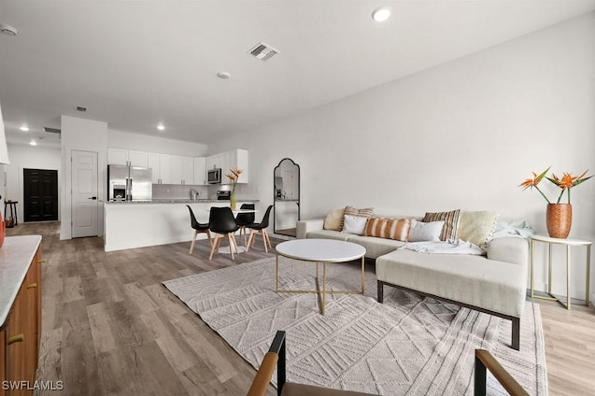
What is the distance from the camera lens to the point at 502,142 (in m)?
2.82

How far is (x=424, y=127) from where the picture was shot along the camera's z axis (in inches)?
135

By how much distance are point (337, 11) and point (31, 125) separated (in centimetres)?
788

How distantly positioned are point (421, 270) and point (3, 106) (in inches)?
303

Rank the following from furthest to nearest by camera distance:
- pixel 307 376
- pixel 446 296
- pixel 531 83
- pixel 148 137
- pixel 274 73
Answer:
pixel 148 137
pixel 274 73
pixel 531 83
pixel 446 296
pixel 307 376

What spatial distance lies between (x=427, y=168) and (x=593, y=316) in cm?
209

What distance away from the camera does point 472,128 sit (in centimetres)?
303

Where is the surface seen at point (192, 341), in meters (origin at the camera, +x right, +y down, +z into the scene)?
(-0.74, 1.01, 1.69)

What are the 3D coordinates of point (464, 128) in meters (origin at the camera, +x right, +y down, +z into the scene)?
(2.16, -0.90, 3.09)

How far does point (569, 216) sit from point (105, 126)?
818 cm

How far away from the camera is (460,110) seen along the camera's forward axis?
10.3 feet

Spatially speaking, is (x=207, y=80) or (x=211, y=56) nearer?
(x=211, y=56)

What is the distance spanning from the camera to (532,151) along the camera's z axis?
2634 mm

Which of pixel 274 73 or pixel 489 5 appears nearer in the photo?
pixel 489 5

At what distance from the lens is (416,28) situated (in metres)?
2.51

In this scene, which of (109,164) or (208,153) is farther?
(208,153)

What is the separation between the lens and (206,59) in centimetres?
308

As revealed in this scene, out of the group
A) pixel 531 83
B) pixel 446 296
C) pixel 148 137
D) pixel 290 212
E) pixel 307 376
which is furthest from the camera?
pixel 148 137

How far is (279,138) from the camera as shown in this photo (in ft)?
18.5

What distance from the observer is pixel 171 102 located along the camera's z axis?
452 cm

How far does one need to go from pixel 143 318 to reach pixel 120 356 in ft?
1.57

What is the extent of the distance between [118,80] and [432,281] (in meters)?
4.85

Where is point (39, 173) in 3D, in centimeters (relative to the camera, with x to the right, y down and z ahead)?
(-924, -89, 863)
